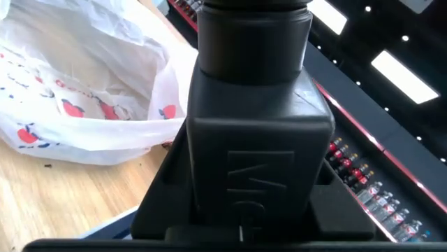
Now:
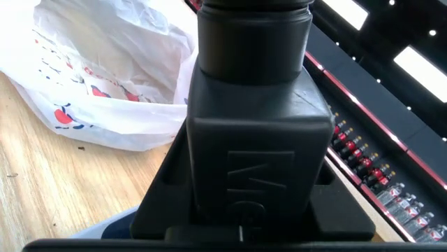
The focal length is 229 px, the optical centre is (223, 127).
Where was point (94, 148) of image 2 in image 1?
[62, 165]
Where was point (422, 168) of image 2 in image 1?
[398, 167]
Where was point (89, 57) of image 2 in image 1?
[62, 69]
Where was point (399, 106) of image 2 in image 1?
[377, 108]
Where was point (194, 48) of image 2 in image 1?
[169, 59]
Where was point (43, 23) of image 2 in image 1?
[11, 36]
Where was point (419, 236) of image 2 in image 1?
[396, 232]
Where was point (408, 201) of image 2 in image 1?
[386, 199]
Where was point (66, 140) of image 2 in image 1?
[31, 159]
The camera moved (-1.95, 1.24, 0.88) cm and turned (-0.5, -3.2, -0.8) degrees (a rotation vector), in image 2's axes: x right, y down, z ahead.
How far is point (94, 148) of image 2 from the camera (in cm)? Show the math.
In image 1: (62, 165)
Lens distortion: small
With the camera's turn undone = (62, 165) rotated by (0.5, 3.2, 0.8) degrees = (80, 160)
Shift in x = 80 − 94 = -14 px
Pixels from centre = 80 − 223 = -143 px
Depth = (focal length × move right − pixels from centre × move ahead) / shift = (229 × (-1.95) − (-143) × 0.88) / (-14) = (-446.55 − (-125.84)) / (-14) = -320.71 / (-14) = 22.9 cm
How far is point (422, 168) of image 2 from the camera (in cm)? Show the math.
In image 1: (398, 167)
Lens distortion: small
With the camera's turn undone = (398, 167) rotated by (0.5, 3.2, 0.8) degrees = (418, 169)
Shift in x = 418 − 422 = -4 px, too small to triangulate
Depth by eye ≈ 154.2 cm
